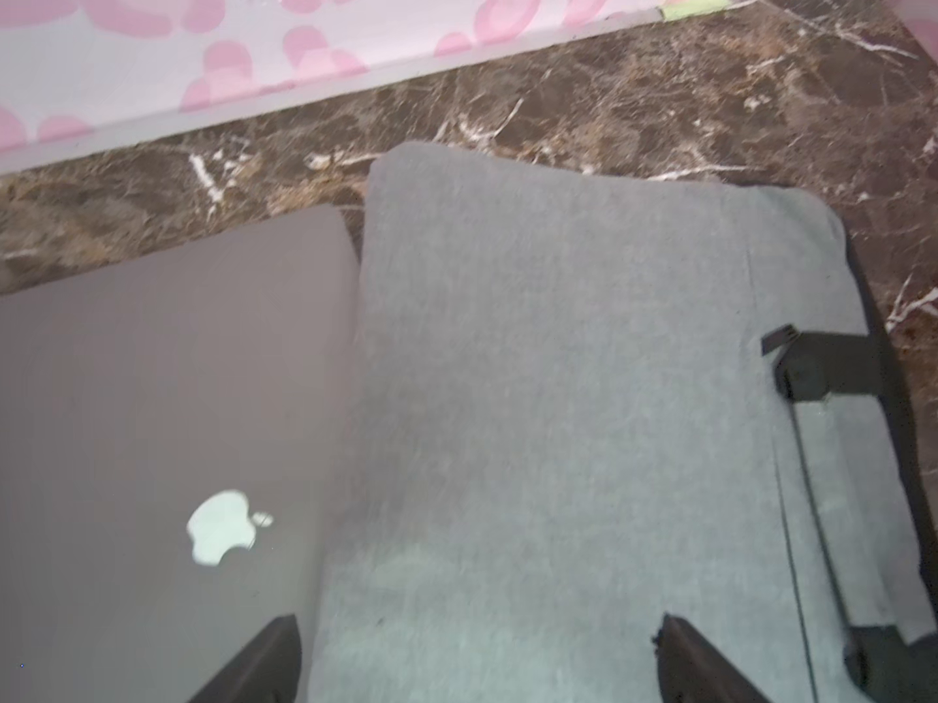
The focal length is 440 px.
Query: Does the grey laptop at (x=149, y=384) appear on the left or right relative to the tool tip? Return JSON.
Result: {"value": "left"}
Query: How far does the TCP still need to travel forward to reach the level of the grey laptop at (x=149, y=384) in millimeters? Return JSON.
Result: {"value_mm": 147}
